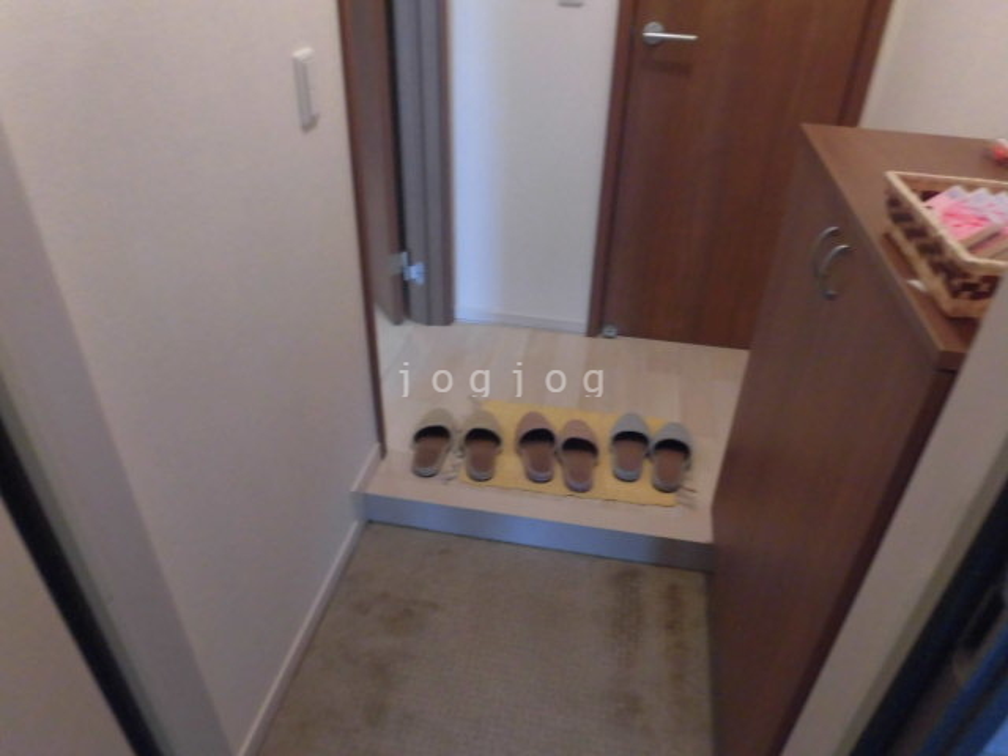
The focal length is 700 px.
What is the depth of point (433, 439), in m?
1.932
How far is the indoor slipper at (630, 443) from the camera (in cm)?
196.0
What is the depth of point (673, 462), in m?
1.891
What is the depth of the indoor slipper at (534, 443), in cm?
195.5
